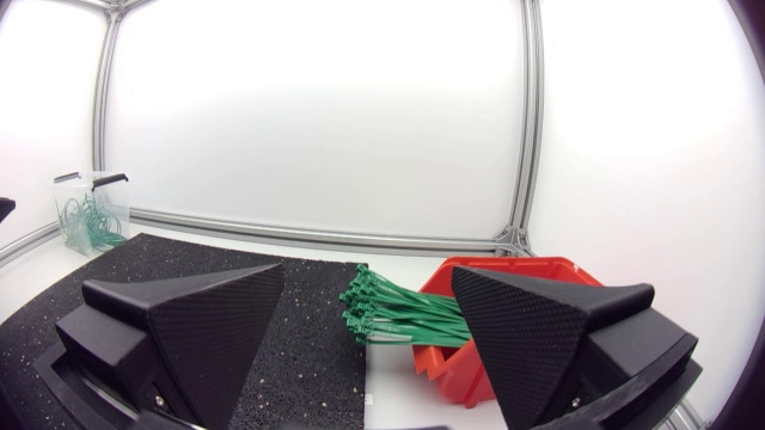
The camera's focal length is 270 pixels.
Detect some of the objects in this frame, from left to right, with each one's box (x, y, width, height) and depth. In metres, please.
1. black speckled rubber mat: [0, 234, 366, 195]; 0.255 m
2. red plastic bin: [412, 257, 189, 151]; 0.204 m

